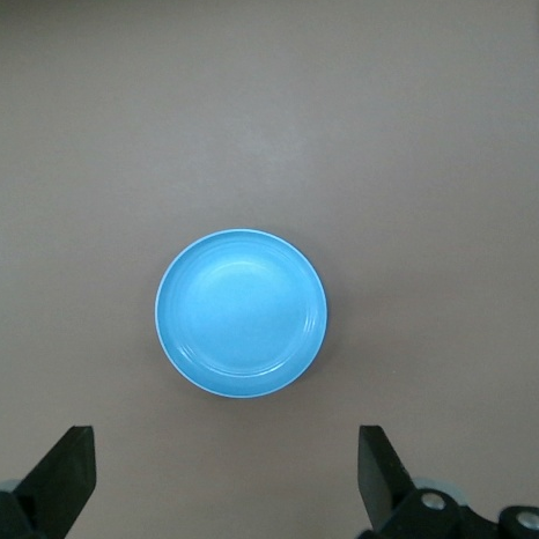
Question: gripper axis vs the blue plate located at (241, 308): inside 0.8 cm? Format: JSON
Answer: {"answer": false}

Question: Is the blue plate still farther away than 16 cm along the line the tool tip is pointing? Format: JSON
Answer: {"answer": true}

